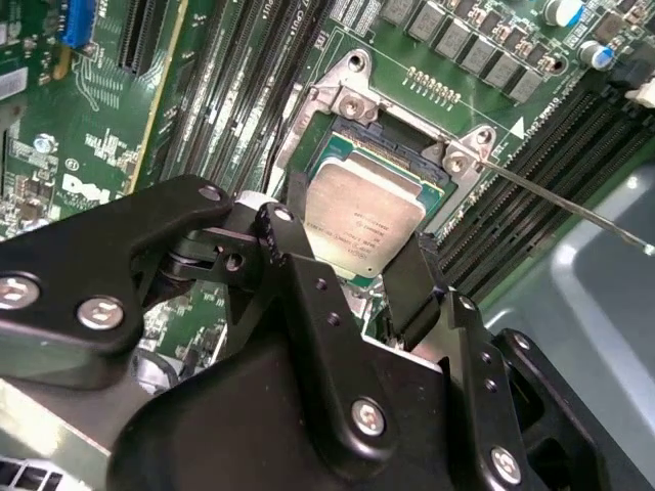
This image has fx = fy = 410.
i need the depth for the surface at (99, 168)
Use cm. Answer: 16.3 cm
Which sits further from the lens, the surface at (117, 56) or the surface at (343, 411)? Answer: the surface at (117, 56)
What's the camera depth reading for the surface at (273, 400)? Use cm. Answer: 6.5 cm
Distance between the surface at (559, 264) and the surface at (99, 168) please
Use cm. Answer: 20.2 cm
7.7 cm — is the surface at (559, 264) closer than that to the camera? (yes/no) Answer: no
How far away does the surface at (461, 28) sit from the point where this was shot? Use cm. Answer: 12.6 cm
